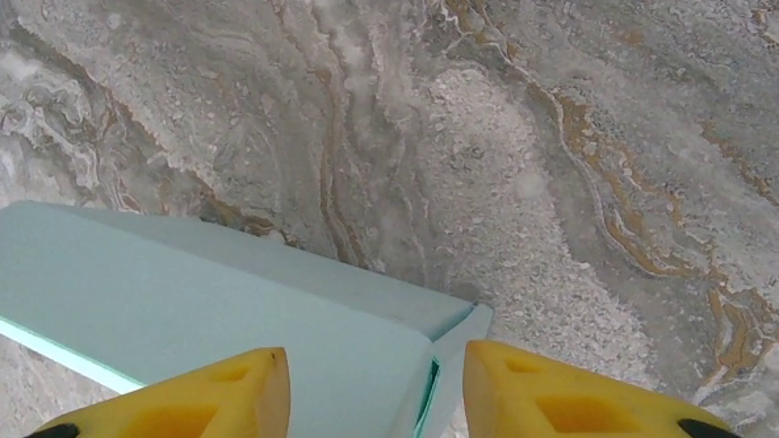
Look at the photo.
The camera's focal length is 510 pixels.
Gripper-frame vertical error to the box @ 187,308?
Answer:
Down 2.1 cm
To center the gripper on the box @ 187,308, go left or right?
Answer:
Left
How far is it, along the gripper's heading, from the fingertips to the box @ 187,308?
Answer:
~4.2 cm
